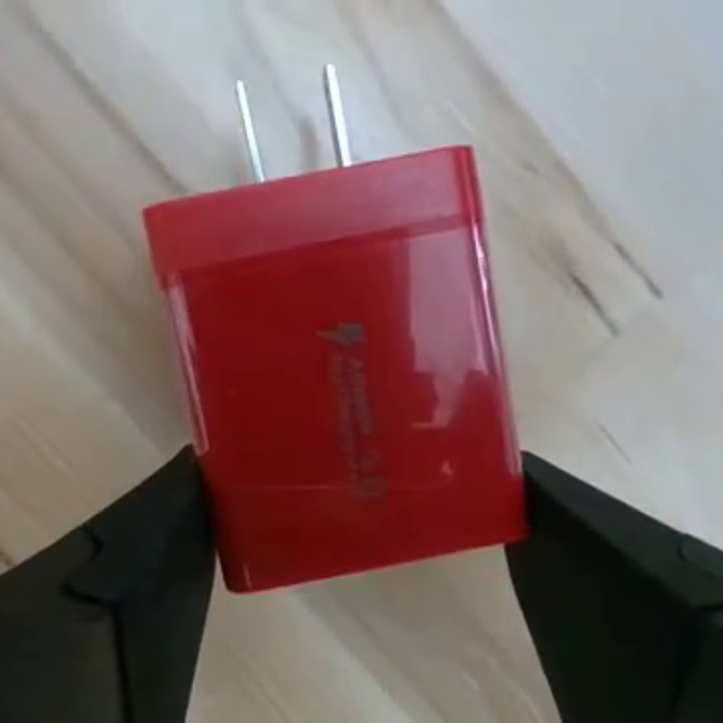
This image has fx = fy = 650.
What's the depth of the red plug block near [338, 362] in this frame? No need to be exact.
About 3 inches.

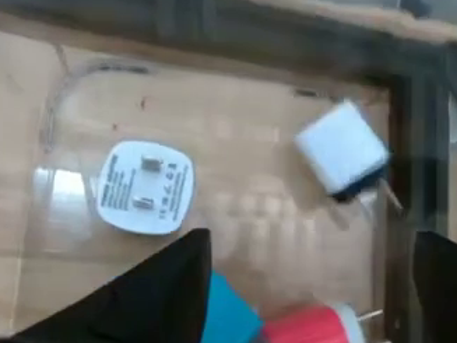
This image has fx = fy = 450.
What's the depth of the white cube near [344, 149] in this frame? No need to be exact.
About 8 inches.

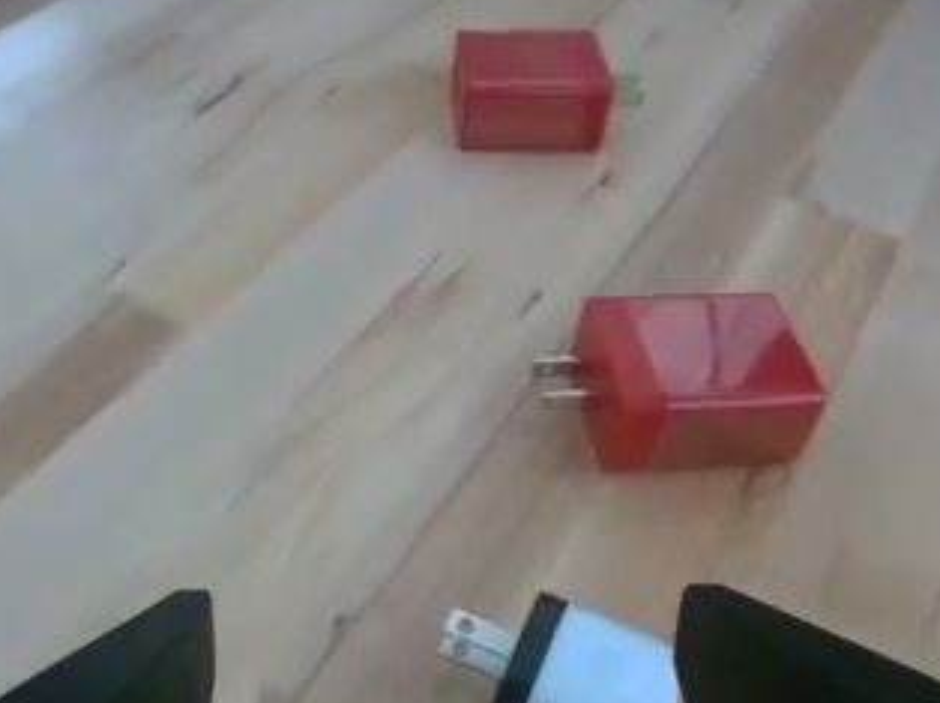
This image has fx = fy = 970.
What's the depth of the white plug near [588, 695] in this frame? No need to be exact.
About 8 inches.

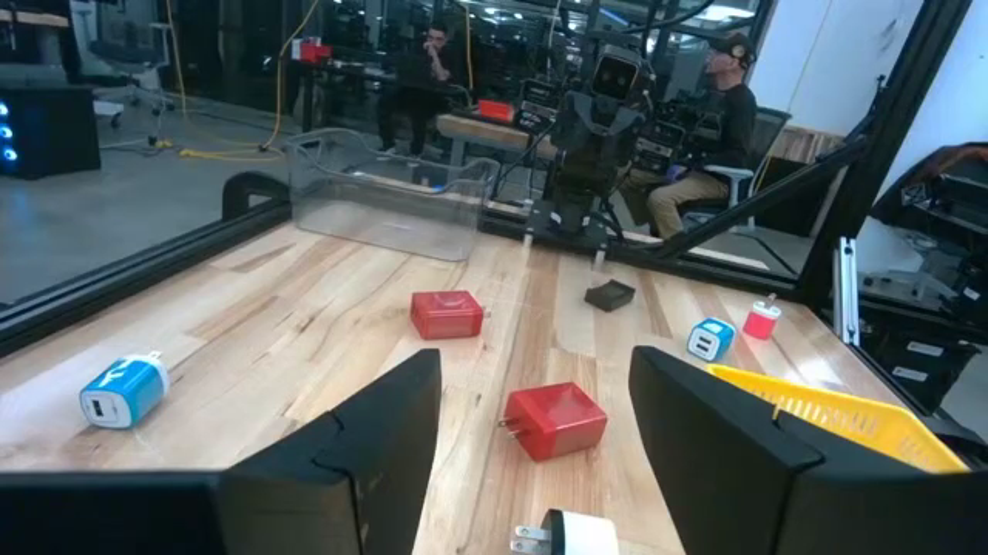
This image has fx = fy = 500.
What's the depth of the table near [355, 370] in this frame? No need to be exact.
About 16 inches.

